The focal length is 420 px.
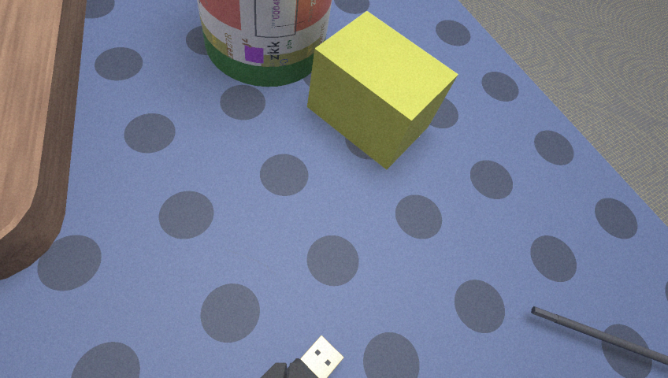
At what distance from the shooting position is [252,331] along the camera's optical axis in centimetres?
16.4

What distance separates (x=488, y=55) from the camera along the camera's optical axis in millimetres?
259

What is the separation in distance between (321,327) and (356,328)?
0.047ft

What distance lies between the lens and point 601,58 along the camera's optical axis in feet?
4.955

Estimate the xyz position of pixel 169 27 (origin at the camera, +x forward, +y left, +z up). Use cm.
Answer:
(23.2, 9.2, 9.0)

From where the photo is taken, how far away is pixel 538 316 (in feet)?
0.578

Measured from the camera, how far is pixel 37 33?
0.699 feet

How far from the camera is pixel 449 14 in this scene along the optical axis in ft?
0.892

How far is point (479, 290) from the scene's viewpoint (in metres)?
0.185

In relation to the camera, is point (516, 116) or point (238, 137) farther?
point (516, 116)

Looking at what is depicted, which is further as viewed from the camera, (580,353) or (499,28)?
(499,28)

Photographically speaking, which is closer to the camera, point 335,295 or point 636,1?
point 335,295

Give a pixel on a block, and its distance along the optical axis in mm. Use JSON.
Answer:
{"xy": [376, 87], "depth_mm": 178}

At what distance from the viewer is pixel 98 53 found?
216mm

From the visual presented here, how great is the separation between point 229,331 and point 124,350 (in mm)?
38

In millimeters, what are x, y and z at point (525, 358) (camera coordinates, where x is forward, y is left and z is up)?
(174, -80, -71)

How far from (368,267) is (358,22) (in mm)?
114

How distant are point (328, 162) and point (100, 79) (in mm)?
123
